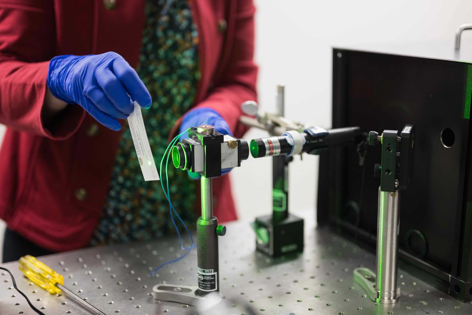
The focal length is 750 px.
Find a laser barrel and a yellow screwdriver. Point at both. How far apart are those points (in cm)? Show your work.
Laser barrel: pixel (305, 141), depth ≈ 97.8 cm
Yellow screwdriver: pixel (49, 279), depth ≈ 97.9 cm
Offset across the image ≈ 38.0 cm
Depth offset = 97.9 - 97.8 = 0.1 cm
Distance = √(offset across the image² + depth offset²) = √(38.0² + 0.1²) = 38.0 cm
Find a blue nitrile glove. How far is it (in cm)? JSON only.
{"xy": [98, 85], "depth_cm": 90.5}
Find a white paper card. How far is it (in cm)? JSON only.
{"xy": [142, 144], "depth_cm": 90.8}
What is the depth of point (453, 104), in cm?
94.9
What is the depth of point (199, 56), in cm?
119.7
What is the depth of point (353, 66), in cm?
111.5
